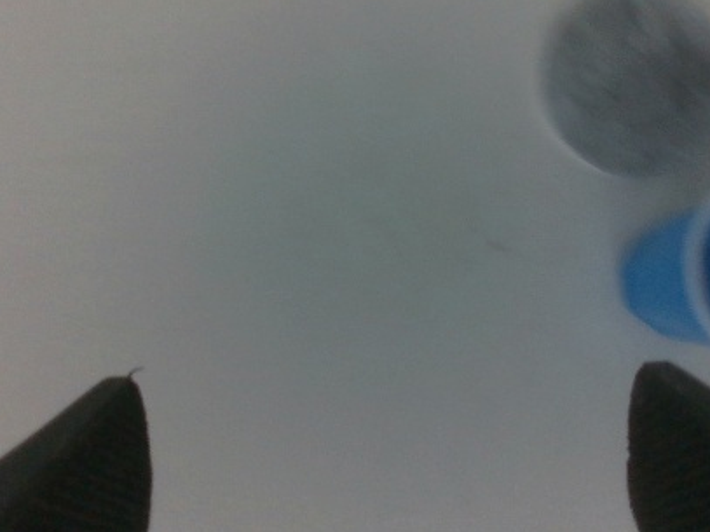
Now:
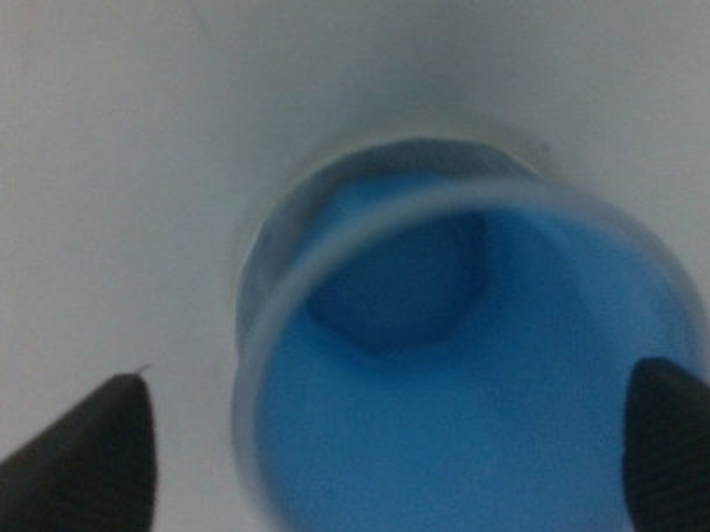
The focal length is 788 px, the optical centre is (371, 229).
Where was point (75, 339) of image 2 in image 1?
[420, 41]
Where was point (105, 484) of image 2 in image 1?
on the gripper
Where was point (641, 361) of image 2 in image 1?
on the gripper
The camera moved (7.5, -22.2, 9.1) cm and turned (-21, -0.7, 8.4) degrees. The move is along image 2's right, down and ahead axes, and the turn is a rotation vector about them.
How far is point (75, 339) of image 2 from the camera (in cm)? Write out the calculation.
Match in image 1: (420, 41)
Lens distortion: small
Without the rotation = (420, 41) rotated by (21, 0.7, -8.4) degrees = (382, -318)
Parallax in y = -318 - 339 = -657 px
Pixels from centre = -318 - 229 = -547 px
Depth = (focal length * move down - pixels from centre * move ahead) / parallax = (788 * (-22.2) - (-547) * 9.1) / (-657) = (-17493.6 - (-4977.7)) / (-657) = -12515.9 / (-657) = 19.1 cm
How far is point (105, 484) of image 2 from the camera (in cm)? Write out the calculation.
Match in image 1: it moves with the camera, so can't triangulate
Depth ~ 9.9 cm
